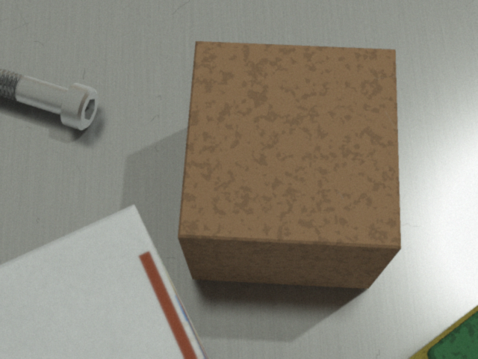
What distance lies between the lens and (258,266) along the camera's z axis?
244mm

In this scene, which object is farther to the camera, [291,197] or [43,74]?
[43,74]

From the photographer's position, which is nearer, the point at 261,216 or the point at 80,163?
the point at 261,216

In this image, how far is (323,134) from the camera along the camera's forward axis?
0.225m

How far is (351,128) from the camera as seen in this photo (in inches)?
8.87

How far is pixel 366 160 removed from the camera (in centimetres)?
22.1

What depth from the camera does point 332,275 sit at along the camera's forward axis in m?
0.251

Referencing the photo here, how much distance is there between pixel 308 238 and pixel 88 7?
171mm

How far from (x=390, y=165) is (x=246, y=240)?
0.053 meters

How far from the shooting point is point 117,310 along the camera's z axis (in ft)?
0.328

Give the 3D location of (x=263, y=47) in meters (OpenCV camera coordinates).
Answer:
(0.008, -0.046, 0.237)

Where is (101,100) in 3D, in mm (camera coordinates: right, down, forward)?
(-61, -35, 300)

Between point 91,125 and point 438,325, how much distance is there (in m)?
0.166

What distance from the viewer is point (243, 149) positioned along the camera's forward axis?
223 mm

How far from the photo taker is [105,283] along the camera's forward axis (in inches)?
4.00

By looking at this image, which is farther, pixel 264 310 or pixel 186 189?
pixel 264 310

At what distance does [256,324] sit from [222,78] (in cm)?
9.8

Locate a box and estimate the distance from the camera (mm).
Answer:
(291, 164), 221 mm
